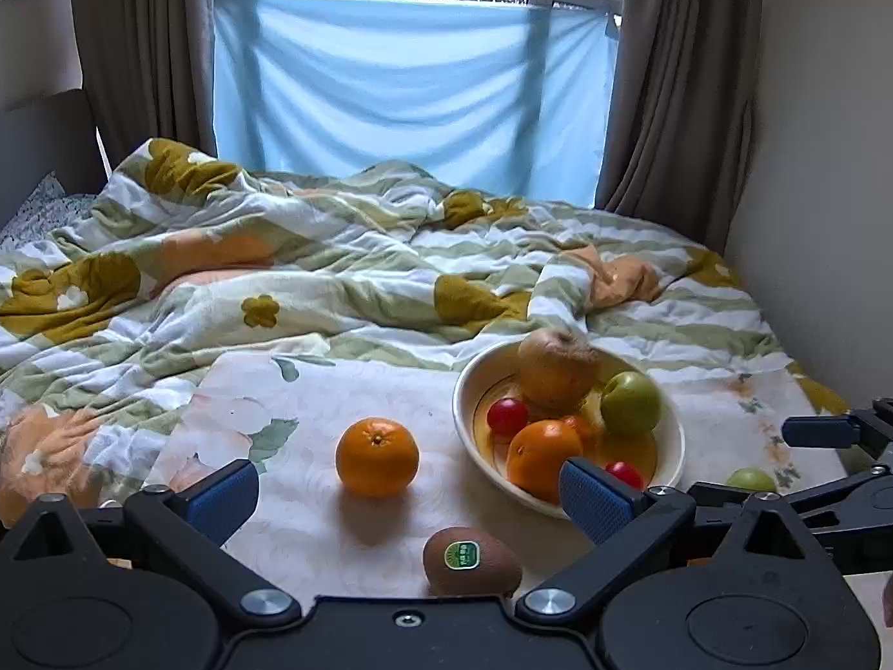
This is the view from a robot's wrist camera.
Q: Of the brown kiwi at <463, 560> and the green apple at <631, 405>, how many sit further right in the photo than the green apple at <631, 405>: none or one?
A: None.
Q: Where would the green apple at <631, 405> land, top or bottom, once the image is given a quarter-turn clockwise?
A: Bottom.
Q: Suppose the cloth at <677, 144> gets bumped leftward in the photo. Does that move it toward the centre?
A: Yes.
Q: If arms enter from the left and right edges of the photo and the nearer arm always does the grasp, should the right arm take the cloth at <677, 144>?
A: Yes.
